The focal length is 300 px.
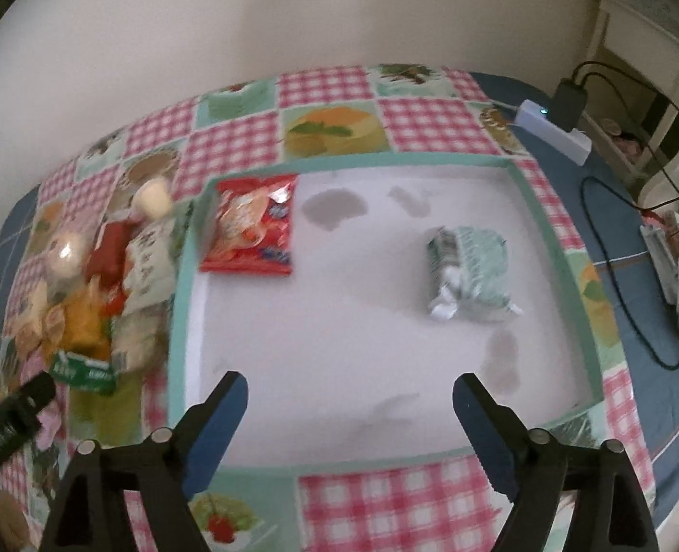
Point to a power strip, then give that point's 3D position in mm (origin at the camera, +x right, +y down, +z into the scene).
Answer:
[554, 131], at (280, -197, 280)

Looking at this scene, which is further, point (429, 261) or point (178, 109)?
point (178, 109)

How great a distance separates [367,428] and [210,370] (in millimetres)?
116

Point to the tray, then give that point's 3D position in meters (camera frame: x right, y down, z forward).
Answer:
(554, 243), at (0.179, -0.030, 0.200)

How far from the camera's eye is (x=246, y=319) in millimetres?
207

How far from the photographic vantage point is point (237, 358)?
194mm

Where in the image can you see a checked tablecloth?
(391, 507)

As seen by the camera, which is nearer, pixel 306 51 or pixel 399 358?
pixel 399 358

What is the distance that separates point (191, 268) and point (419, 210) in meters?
0.192

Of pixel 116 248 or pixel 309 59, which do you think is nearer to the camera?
pixel 116 248

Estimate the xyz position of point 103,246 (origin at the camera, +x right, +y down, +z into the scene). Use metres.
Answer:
(-0.239, -0.034, 0.229)

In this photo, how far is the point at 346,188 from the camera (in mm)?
259

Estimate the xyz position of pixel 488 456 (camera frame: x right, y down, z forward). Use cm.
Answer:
(4.4, 5.3, 6.8)

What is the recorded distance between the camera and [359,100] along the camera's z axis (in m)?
0.327

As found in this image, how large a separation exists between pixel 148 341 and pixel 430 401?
205 millimetres

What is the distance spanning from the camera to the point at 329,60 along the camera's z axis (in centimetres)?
36.9

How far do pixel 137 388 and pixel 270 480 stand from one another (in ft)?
0.431

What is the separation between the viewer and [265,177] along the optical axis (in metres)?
0.244

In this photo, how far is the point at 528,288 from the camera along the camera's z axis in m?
0.203

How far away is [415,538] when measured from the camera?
125mm
